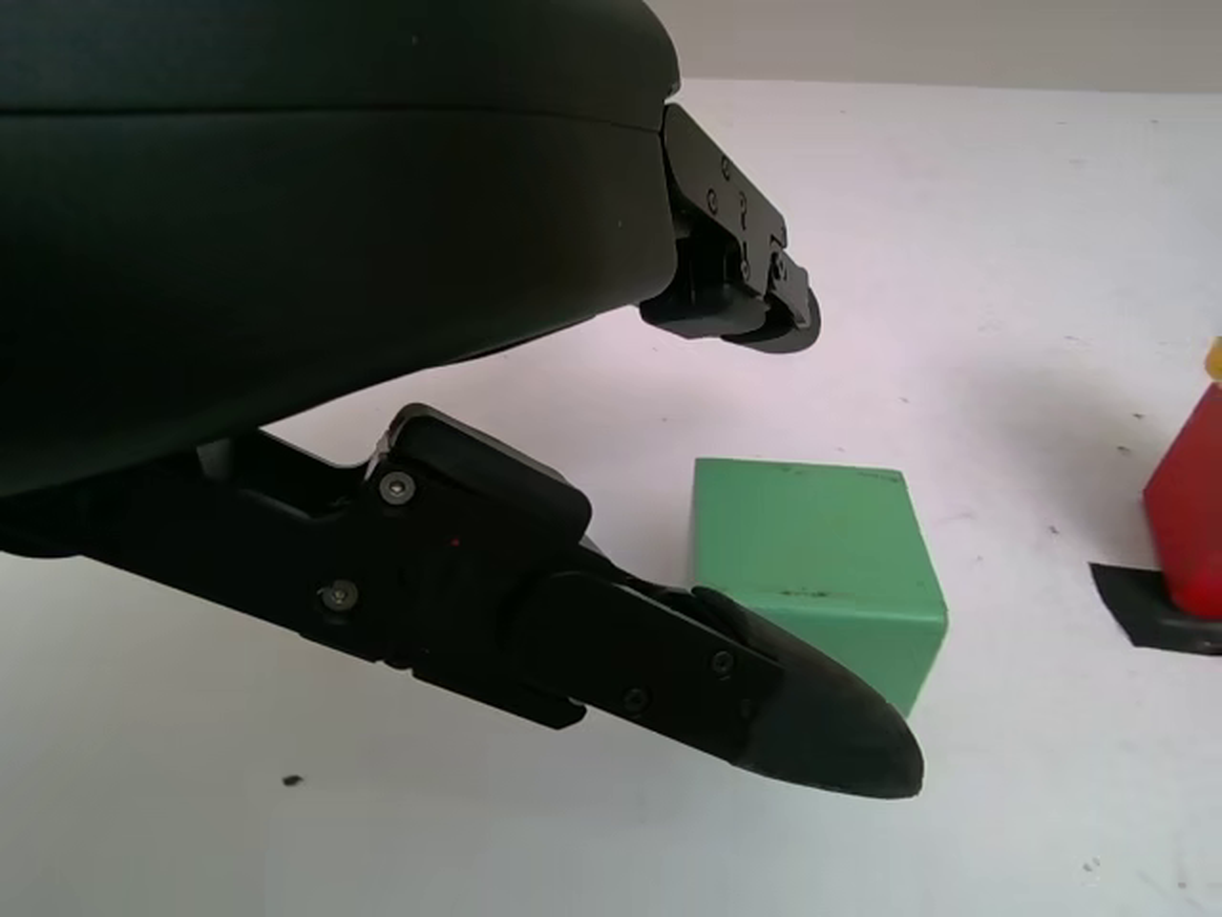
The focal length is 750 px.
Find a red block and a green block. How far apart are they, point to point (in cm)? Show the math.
Red block: pixel (1186, 486), depth ≈ 20.0 cm
Green block: pixel (816, 545), depth ≈ 15.1 cm
Offset in the image plane ≈ 11.4 cm
Depth offset = 20.0 - 15.1 = 4.9 cm
Straight-line distance = √(offset in the image plane² + depth offset²) = √(11.4² + 4.9²) = 12.4 cm
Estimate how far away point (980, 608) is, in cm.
19.6
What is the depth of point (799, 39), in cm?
54.0
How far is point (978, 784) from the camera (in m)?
0.16
